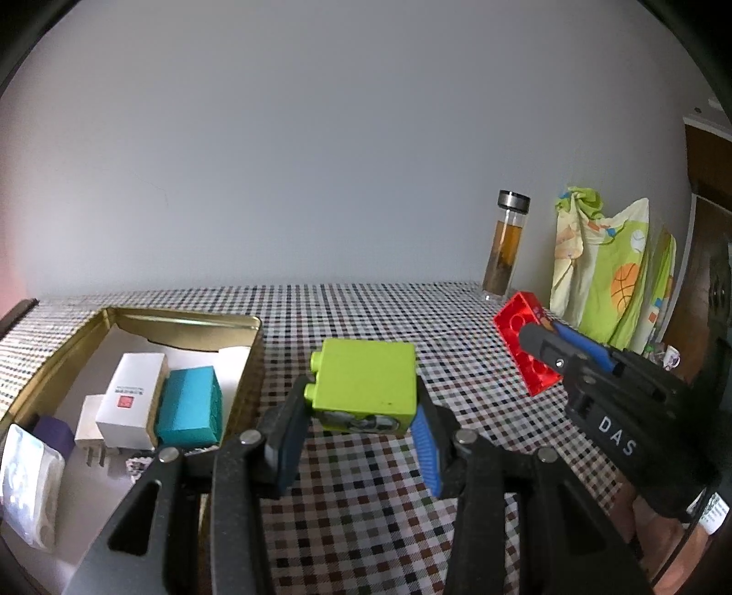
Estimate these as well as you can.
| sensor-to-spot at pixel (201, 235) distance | 39.1 centimeters. |
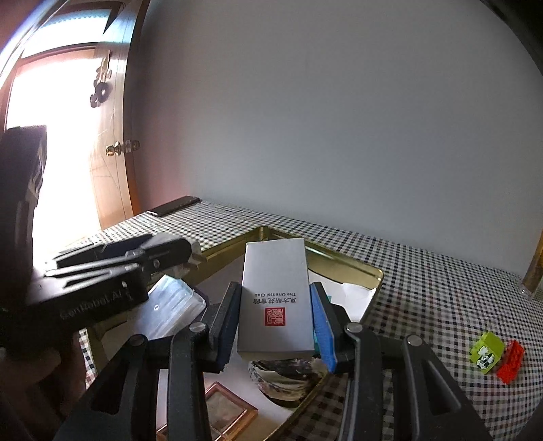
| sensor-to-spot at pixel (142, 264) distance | 10.6 centimeters. |
